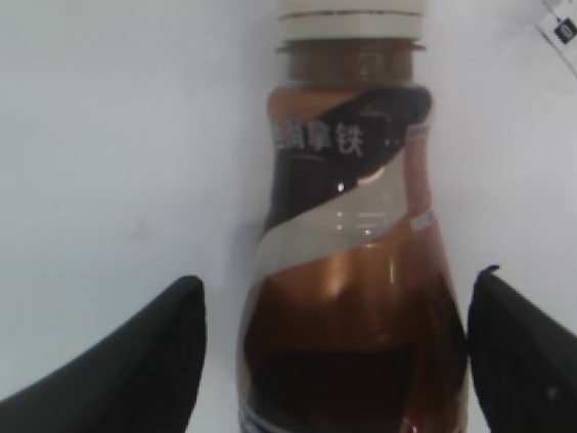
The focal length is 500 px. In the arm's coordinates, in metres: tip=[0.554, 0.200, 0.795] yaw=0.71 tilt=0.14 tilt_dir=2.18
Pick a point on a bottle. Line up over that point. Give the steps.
Bottle: at (353, 343)
Spot straight below the gripper: (337, 311)
Offset right in the image ≈ 0.003 m
Offset up in the image ≈ 0.003 m
Image right, in the arm's axes = (cos(yaw), sin(yaw)) = (cos(0.71), sin(0.71)) = (0.758, 0.652)
Image up, in the arm's axes = (-sin(yaw), cos(yaw)) = (-0.652, 0.758)
Move = offset right × image right + offset up × image up = 0.003 × (0.758, 0.652) + 0.003 × (-0.652, 0.758) = (0.000, 0.004) m
Target = tip + move = (0.554, 0.200) + (0.000, 0.004) = (0.554, 0.204) m
Length of the move = √(0.000² + 0.004²) = 0.004 m
Lined up already (within 0.02 m)? 0.004 < 0.02, so yes
